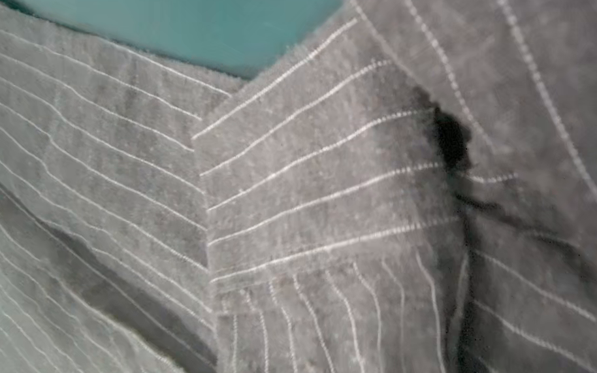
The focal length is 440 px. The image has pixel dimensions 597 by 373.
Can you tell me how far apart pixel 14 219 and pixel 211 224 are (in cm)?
17.2

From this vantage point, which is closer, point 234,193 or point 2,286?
point 234,193

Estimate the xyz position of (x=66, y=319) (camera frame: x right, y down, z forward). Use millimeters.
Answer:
(-110, 63, 259)

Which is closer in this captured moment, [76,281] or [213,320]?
[213,320]

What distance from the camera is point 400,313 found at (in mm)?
115

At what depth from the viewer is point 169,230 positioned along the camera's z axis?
19.4 cm

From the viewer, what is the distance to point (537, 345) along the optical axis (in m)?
0.10

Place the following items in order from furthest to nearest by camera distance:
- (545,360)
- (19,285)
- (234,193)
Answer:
1. (19,285)
2. (234,193)
3. (545,360)

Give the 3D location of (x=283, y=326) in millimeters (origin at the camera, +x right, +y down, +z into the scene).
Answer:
(-3, 42, 148)

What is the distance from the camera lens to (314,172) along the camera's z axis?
0.13m

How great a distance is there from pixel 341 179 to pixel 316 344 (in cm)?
5.0

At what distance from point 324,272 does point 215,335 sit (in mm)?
63

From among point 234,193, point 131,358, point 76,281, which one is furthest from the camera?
point 76,281

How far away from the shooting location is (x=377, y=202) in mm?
116

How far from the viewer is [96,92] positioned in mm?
224

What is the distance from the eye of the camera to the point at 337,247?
0.13 meters

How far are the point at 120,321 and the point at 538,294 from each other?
0.18m

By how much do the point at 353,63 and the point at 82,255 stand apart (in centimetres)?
18.3

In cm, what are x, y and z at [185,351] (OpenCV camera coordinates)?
(-4.1, 6.1, 19.1)

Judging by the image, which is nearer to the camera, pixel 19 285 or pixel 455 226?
pixel 455 226

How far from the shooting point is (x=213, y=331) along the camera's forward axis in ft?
0.58

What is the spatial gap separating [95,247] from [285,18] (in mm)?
149

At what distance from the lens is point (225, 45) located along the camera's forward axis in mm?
162
